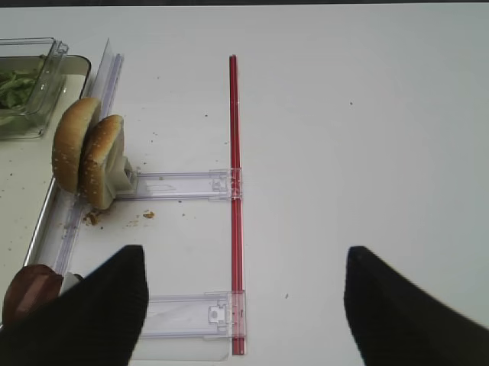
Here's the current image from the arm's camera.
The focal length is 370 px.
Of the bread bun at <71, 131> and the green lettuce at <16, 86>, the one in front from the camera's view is the bread bun.
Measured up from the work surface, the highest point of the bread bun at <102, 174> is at 8.6 cm.
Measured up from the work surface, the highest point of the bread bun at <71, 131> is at 10.9 cm.
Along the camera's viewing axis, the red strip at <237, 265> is 35.5 cm out.
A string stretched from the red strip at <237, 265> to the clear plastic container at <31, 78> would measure 35.4 cm.
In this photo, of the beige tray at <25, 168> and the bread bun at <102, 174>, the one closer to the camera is the bread bun.
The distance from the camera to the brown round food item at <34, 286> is 28.0 cm.
